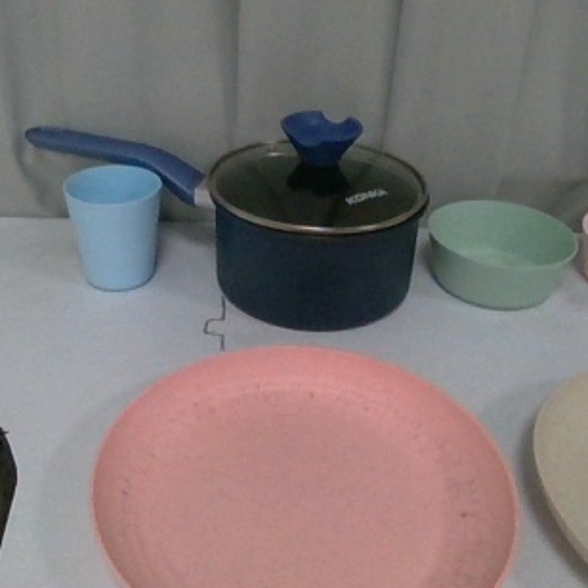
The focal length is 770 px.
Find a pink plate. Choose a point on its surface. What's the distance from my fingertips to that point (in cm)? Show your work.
Where the fingertips would meet: pixel (305, 437), depth ≈ 10.2 cm
Pink plate: pixel (304, 501), depth ≈ 43.2 cm
Forward = object depth - fingertip depth = 43.2 - 10.2 = 33.0 cm
Right of the fingertips ≈ 2.8 cm
Down from the fingertips ≈ 10.6 cm
Straight-line distance = sqrt(forward^2 + right^2 + down^2) = sqrt(33.0^2 + 2.8^2 + 10.6^2) = 34.8 cm
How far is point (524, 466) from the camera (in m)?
0.468
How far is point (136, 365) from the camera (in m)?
0.544
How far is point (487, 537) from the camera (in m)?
0.390
